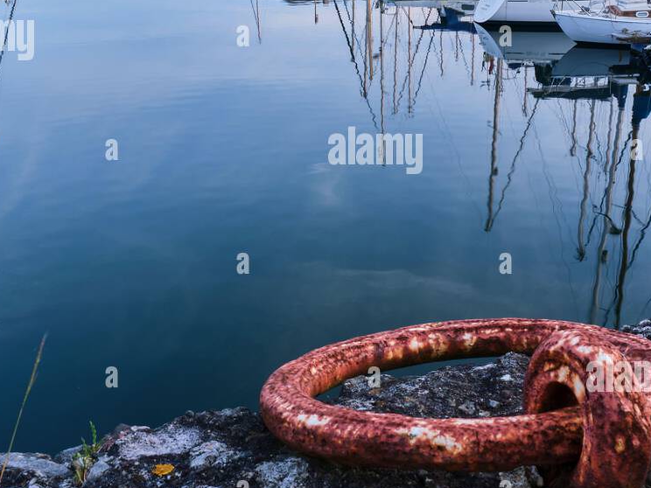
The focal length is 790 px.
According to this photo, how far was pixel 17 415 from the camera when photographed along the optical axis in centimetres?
738

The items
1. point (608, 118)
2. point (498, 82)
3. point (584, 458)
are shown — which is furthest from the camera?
point (498, 82)

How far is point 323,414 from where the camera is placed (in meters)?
3.13

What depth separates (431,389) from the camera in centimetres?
411

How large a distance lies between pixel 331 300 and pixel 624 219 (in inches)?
201

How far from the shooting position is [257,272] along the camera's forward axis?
9979mm

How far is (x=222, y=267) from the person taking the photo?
10.2 metres

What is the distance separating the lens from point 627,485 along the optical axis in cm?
258

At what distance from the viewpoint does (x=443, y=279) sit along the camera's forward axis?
378 inches

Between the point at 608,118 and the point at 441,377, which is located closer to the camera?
the point at 441,377

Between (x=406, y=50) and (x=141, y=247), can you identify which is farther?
(x=406, y=50)

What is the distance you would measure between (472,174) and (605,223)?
289 centimetres

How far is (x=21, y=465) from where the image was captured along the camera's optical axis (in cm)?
467

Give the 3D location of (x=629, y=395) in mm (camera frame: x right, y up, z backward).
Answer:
(1009, -503, -2590)

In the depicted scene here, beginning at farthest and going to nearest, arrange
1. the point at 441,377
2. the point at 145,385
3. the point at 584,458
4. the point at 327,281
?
the point at 327,281, the point at 145,385, the point at 441,377, the point at 584,458

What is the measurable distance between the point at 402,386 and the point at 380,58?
1910 cm

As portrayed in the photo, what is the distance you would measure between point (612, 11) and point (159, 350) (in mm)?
18265

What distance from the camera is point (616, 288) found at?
9.39 meters

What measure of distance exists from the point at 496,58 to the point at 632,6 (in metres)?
4.09

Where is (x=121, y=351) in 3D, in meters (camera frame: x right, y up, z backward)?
(-2.07, -1.08, -8.27)

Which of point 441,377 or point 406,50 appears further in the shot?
point 406,50

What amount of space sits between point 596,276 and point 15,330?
268 inches

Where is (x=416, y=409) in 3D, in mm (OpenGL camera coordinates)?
(446, -808, -3888)
